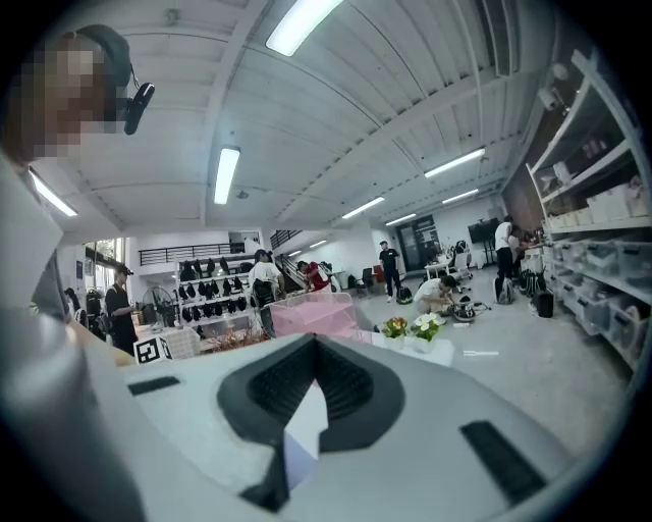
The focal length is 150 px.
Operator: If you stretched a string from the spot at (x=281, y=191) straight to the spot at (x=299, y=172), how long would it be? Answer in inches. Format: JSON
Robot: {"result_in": 24.6}
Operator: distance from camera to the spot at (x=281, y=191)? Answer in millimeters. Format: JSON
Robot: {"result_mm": 2881}
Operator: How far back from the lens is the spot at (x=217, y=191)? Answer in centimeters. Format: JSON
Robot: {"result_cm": 178.0}
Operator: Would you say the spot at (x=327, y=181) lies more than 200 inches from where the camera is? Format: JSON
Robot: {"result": false}
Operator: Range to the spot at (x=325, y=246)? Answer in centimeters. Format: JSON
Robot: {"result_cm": 585.8}
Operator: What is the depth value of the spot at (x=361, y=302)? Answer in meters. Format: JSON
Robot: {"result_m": 4.705}
